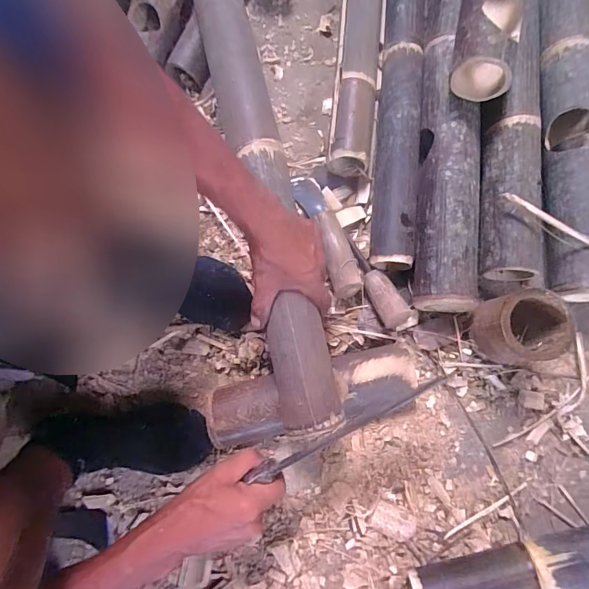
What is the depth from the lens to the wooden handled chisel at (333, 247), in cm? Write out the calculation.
Opposite edges: (305, 178), (353, 298)
True size parallel to the image plane ≈ 19.2 cm
Size in the image = √((353 - 305)² + (298 - 178)²) = 129 px
Focal length ≈ 380 px
Depth = focal length × true size / size in the image = 380 × 19.2 / 129 = 56.6 cm
